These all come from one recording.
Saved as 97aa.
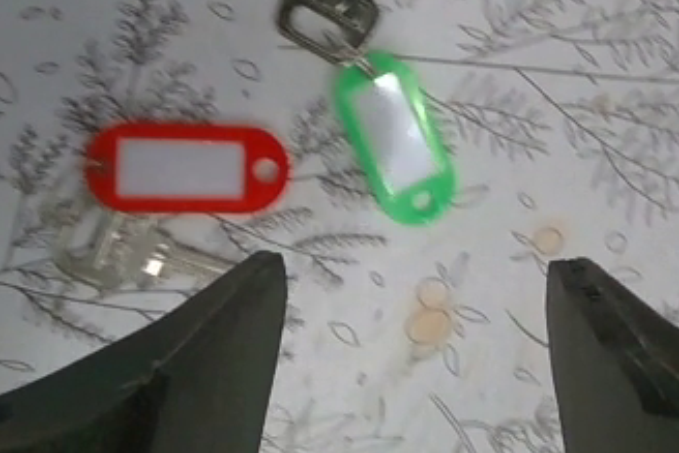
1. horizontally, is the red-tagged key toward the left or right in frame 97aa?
left
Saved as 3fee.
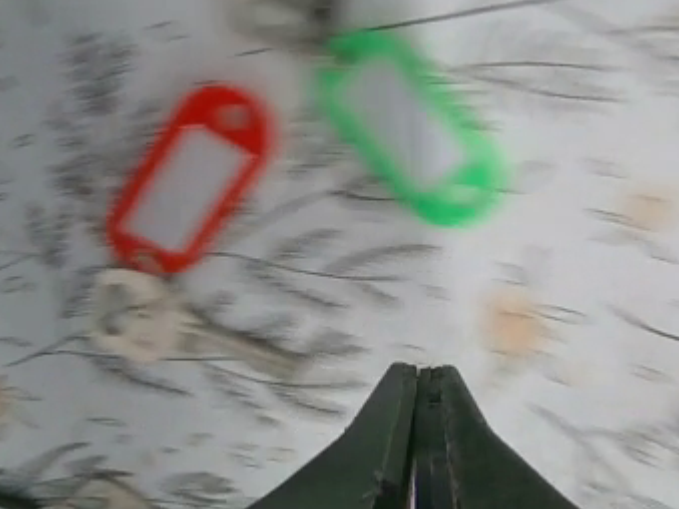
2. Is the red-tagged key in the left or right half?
left
